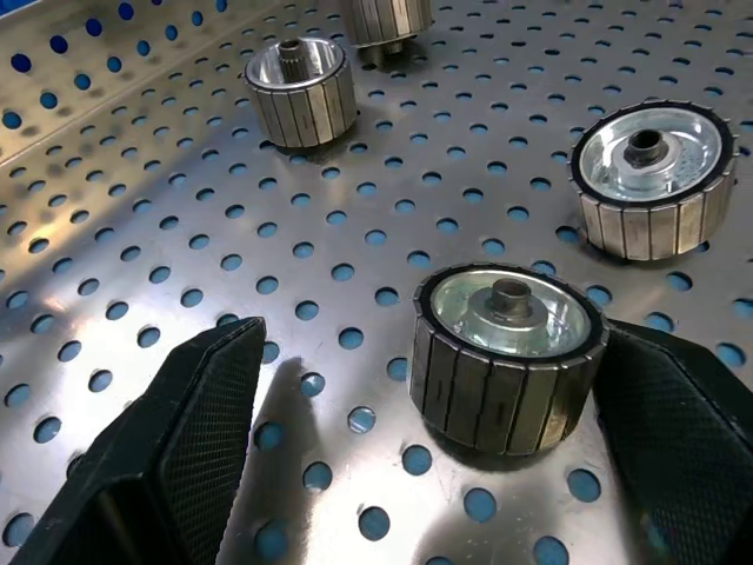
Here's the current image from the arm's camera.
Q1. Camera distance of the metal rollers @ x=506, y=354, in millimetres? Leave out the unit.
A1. 78

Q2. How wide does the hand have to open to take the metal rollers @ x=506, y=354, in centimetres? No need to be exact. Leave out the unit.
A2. 3

